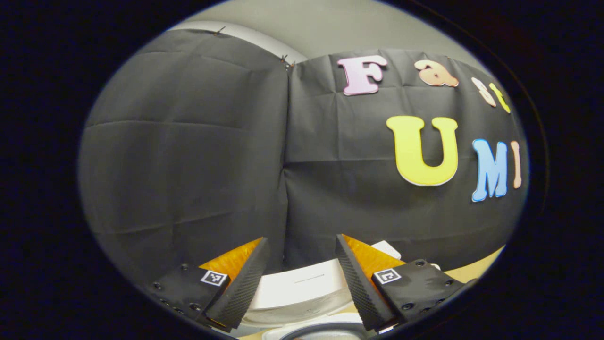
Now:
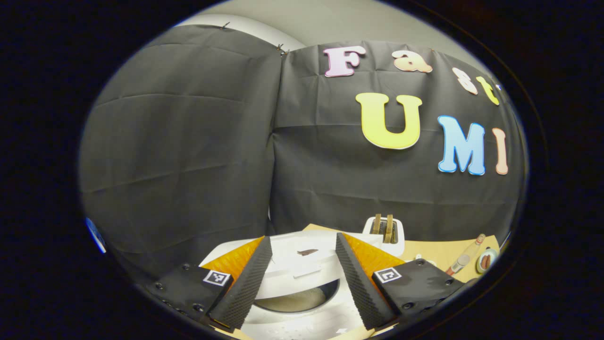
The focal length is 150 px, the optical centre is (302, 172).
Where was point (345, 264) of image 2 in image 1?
on the gripper
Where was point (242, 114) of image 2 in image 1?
[246, 145]
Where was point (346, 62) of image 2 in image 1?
[367, 76]
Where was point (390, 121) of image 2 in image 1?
[427, 151]
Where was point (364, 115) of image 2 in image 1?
[398, 146]
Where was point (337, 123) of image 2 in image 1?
[366, 158]
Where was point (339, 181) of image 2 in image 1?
[369, 225]
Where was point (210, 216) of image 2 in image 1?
hidden
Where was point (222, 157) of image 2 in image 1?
[223, 204]
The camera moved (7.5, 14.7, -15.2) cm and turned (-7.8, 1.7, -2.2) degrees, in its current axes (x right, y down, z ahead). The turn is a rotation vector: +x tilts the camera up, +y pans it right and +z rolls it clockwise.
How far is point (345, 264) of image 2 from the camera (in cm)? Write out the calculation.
In image 1: it moves with the camera, so can't triangulate
Depth by eye ~ 10.0 cm
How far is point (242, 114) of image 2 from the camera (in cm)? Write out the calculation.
In image 1: (246, 145)
Lens distortion: too large to triangulate
Depth by eye ~ 77.4 cm
